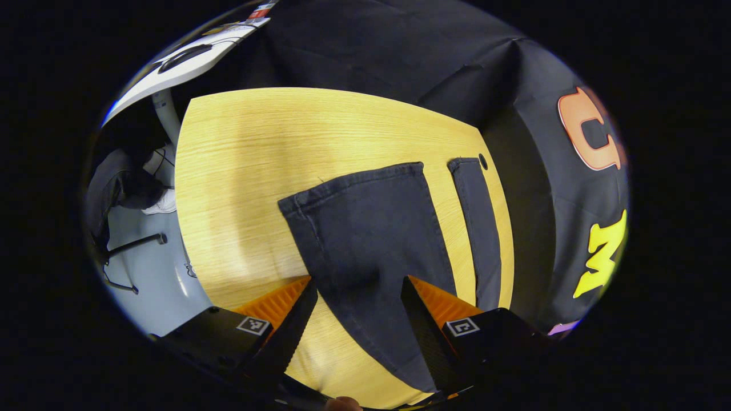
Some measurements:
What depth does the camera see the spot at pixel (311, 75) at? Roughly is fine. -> 44 cm.
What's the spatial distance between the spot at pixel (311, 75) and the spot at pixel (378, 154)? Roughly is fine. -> 53 cm.
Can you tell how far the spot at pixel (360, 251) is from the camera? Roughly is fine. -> 17 cm.
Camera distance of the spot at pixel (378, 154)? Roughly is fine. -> 21 cm.
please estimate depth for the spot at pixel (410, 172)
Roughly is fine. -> 23 cm.
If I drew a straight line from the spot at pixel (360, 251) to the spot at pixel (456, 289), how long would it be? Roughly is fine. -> 19 cm.
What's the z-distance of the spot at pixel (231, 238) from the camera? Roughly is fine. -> 12 cm.
